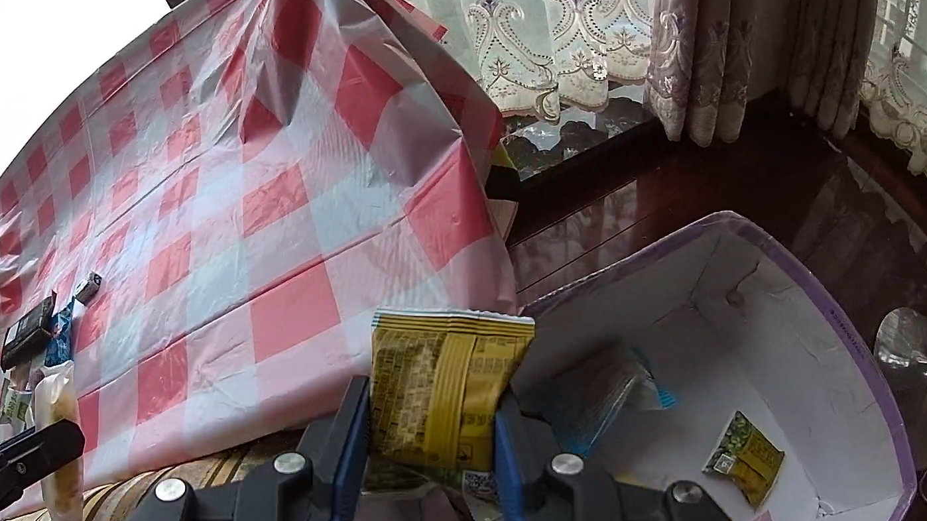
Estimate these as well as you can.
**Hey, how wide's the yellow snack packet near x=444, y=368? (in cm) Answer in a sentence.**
From the image, the width of the yellow snack packet near x=444, y=368 is estimated at 3.6 centimetres.

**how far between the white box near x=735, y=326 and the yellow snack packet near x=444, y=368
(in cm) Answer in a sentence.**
The straight-line distance between the white box near x=735, y=326 and the yellow snack packet near x=444, y=368 is 27.6 centimetres.

